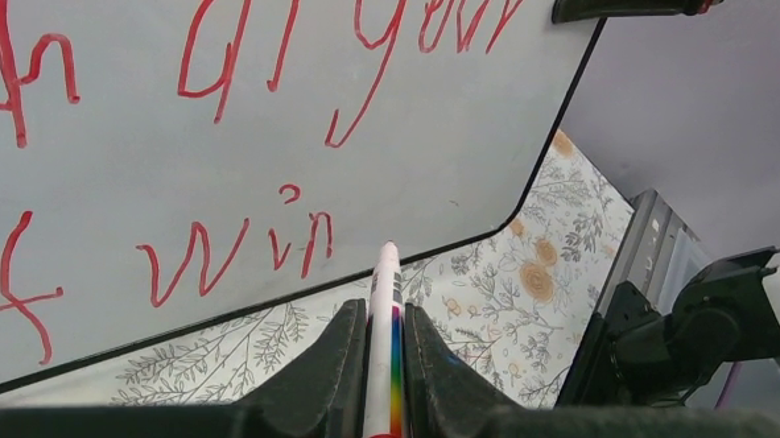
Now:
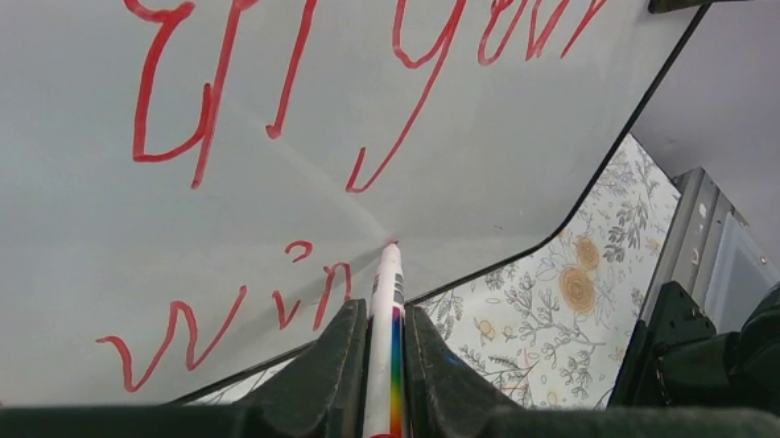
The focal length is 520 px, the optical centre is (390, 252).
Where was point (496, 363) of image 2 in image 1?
[462, 335]
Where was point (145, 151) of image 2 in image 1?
[186, 88]
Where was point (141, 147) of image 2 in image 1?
[183, 84]
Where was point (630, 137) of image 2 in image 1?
[584, 159]
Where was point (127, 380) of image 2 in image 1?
[153, 294]
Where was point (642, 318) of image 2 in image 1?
[598, 311]
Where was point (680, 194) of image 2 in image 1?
[633, 210]
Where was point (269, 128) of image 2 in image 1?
[269, 83]
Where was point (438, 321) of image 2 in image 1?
[410, 296]
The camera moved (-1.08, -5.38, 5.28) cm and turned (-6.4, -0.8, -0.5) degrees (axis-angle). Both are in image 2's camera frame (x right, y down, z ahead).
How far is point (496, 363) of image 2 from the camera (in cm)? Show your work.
In image 1: (462, 335)
Lens distortion: small
Corrected for the turn = (462, 335) rotated by (6.4, 0.8, 0.5) degrees = (468, 277)
Parallax in y = 277 − 363 = -86 px
Pixels from centre = 277 − 252 = 25 px
Depth = (focal length × move down − pixels from centre × move ahead) / parallax = (520 × (-5.38) − 25 × 5.28) / (-86) = (-2797.6 − 132) / (-86) = -2929.6 / (-86) = 34.1 cm
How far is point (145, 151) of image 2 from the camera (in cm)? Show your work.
In image 1: (186, 88)
Lens distortion: small
Corrected for the turn = (186, 88) rotated by (6.4, 0.8, 0.5) degrees = (187, 21)
Parallax in y = 21 − 151 = -130 px
Pixels from centre = 21 − 252 = -231 px
Depth = (focal length × move down − pixels from centre × move ahead) / parallax = (520 × (-5.38) − (-231) × 5.28) / (-130) = (-2797.6 − (-1219.68)) / (-130) = -1577.92 / (-130) = 12.1 cm
